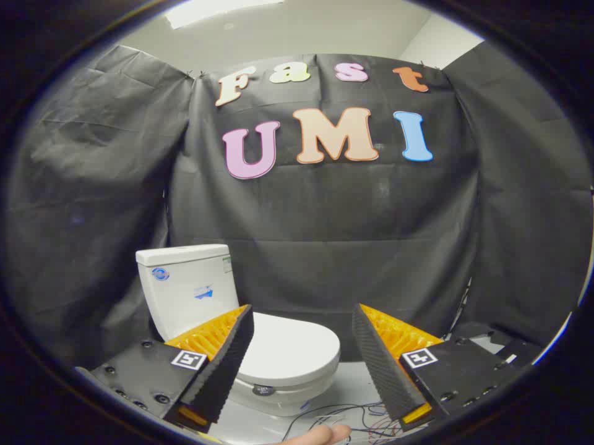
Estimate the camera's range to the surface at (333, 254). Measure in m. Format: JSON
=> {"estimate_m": 0.831}
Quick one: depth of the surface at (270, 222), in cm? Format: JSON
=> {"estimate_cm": 88.5}
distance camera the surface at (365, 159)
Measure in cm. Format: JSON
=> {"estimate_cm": 77.3}
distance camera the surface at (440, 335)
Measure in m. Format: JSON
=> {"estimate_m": 0.702}
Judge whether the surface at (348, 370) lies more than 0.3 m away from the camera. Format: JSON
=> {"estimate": true}
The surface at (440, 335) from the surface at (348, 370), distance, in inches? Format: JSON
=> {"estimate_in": 21.1}
